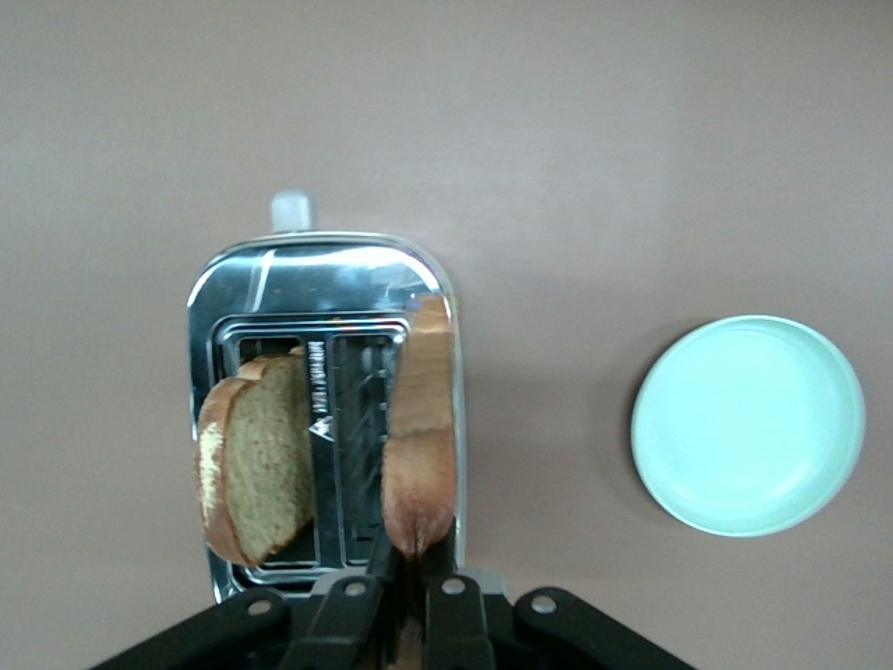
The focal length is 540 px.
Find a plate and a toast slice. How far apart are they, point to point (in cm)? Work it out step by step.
Plate: at (748, 415), depth ≈ 48.3 cm
Toast slice: at (253, 454), depth ≈ 28.1 cm
Gap in the image plane ≈ 37.1 cm
Depth gap = 48.3 - 28.1 = 20.2 cm
Total distance = sqrt(gap in the image plane^2 + depth gap^2) = sqrt(37.1^2 + 20.2^2) = 42.2 cm
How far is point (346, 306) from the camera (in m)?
0.293
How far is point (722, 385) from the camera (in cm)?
48.0
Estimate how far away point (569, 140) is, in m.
0.457
